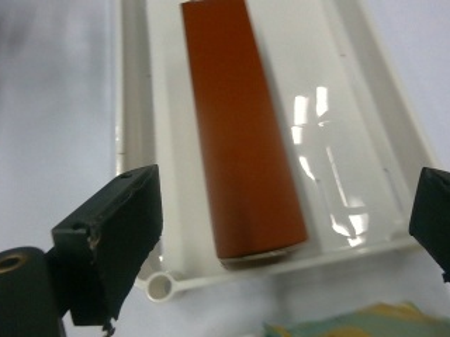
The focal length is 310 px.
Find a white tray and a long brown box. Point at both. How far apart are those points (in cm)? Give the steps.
White tray: pixel (357, 153), depth: about 24.2 cm
Long brown box: pixel (259, 226), depth: about 15.9 cm
Offset in the image plane: about 8.9 cm
Depth offset = 24.2 - 15.9 = 8.3 cm
Total distance = sqrt(offset in the image plane^2 + depth offset^2) = sqrt(8.9^2 + 8.3^2) = 12.2 cm
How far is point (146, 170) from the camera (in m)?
0.088
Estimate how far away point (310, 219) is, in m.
0.219
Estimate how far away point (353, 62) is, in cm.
27.5
